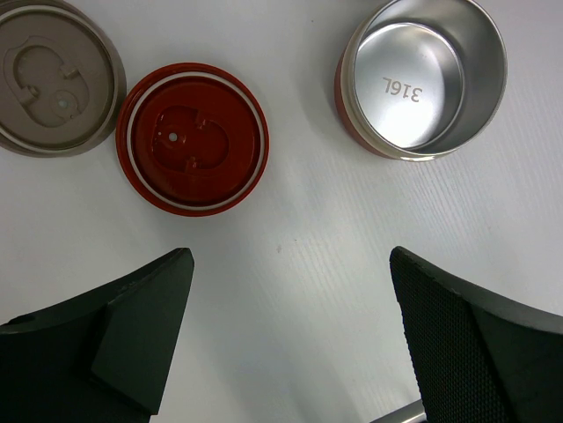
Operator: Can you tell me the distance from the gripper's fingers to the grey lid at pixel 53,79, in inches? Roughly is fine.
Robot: 10
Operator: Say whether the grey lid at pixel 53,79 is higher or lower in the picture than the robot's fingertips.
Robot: higher
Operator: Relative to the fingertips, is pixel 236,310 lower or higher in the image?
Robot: lower
